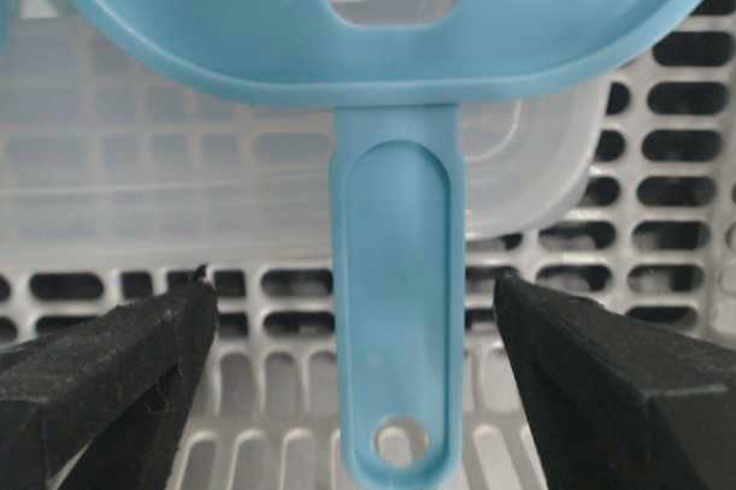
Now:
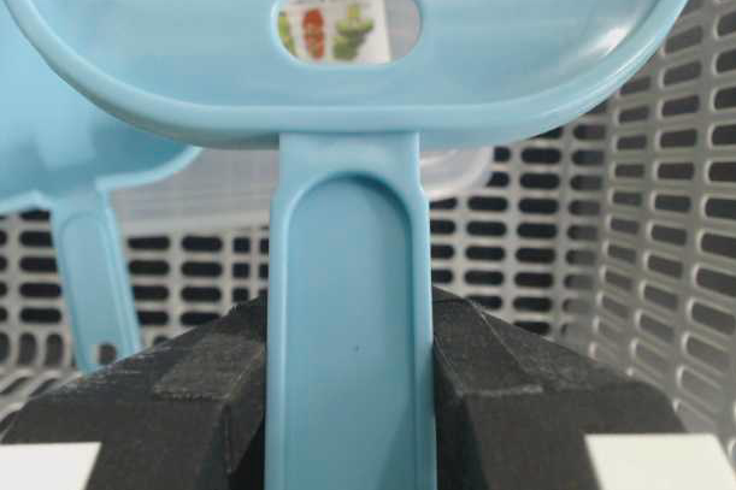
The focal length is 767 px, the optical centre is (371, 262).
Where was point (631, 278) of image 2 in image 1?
out of view
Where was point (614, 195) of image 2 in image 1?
out of view
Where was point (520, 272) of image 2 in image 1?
[644, 223]
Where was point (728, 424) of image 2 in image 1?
out of view
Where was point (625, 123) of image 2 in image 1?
out of view
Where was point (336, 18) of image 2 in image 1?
out of view
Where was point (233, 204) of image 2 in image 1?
[19, 170]
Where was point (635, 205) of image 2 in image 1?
out of view
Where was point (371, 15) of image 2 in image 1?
out of view
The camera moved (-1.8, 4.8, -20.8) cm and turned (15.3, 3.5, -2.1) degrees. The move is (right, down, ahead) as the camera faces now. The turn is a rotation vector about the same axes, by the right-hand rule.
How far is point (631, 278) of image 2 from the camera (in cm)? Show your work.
Same point in image 1: out of view, so can't triangulate
Depth by eye ≈ 39.3 cm
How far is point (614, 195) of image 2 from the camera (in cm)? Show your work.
Same point in image 1: out of view, so can't triangulate
Depth by eye ≈ 41.4 cm
